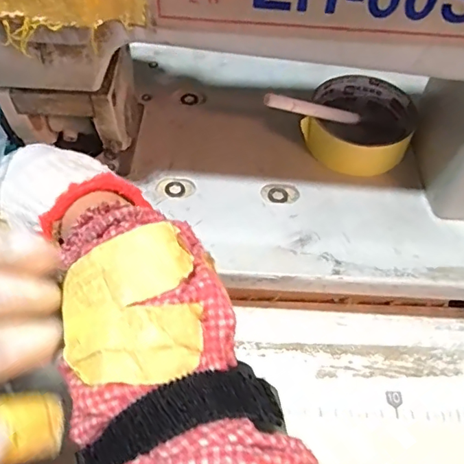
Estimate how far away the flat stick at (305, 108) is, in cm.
36.0
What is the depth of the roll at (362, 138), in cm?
38.2
